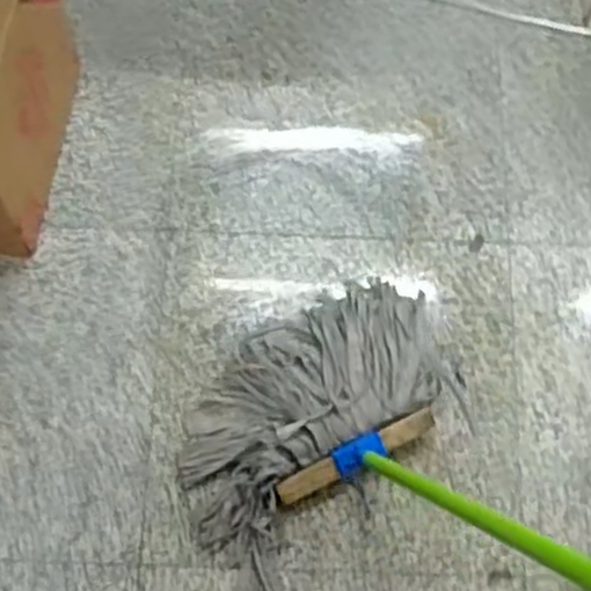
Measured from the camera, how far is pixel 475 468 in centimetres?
143.1

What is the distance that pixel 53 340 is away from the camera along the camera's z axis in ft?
4.92

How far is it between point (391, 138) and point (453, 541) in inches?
29.98

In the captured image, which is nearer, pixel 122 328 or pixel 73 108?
pixel 122 328

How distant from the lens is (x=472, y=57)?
1806mm

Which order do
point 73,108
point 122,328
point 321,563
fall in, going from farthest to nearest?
point 73,108 > point 122,328 > point 321,563

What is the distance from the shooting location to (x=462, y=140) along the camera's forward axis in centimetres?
171.3

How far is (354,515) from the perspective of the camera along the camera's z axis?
4.533 feet

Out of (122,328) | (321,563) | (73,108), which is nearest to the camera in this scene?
(321,563)

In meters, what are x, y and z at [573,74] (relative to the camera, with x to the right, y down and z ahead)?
(0.540, -0.420, 1.797)

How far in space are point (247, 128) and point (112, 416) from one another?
23.93 inches

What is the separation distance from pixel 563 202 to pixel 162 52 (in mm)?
810

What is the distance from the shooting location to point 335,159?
1678mm

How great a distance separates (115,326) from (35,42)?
0.48 meters

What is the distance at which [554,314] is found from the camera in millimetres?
1561

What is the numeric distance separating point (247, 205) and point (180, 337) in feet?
0.93

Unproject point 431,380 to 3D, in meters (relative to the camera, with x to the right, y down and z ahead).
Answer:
(0.229, 0.146, 1.476)

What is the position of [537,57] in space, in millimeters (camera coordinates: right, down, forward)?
(473, -457, 1812)

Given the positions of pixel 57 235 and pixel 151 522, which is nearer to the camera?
pixel 151 522

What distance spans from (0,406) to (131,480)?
10.20 inches

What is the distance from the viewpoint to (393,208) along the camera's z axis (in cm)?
163.3

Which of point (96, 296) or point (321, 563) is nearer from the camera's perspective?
point (321, 563)

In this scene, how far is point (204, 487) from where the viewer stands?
139.8cm
